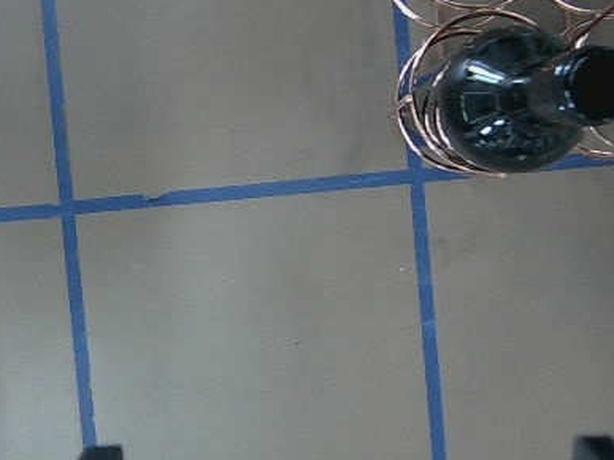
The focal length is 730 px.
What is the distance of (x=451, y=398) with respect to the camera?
1.711 ft

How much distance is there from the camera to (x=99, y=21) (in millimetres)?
498

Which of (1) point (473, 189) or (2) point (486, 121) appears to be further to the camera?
(1) point (473, 189)

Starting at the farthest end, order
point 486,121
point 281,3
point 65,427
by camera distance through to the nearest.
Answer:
point 65,427 > point 281,3 > point 486,121

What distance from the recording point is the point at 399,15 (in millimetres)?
496

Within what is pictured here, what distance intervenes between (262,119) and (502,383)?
24.7 cm

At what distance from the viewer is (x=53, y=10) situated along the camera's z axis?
0.498 metres

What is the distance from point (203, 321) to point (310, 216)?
105 millimetres

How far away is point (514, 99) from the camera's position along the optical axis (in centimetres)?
31.1

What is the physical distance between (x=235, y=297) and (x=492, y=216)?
0.613 ft

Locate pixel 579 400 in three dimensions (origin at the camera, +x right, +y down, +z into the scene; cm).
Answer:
(18.9, 11.8, 52.1)

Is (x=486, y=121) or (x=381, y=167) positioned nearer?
(x=486, y=121)

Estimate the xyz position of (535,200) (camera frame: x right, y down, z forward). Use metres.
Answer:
(0.157, -0.020, 0.507)

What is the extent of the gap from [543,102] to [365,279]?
0.848 ft

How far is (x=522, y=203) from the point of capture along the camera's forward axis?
19.98 inches

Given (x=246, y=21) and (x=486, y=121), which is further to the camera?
(x=246, y=21)

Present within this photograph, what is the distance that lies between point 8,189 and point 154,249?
0.365 ft

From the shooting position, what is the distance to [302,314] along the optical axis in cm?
51.7

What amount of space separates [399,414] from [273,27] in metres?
0.283

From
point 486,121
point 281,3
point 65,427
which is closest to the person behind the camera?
point 486,121

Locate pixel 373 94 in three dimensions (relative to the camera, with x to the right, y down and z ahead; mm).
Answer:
(46, -94, 501)

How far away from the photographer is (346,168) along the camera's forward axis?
1.663ft

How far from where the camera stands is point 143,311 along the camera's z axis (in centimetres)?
51.9
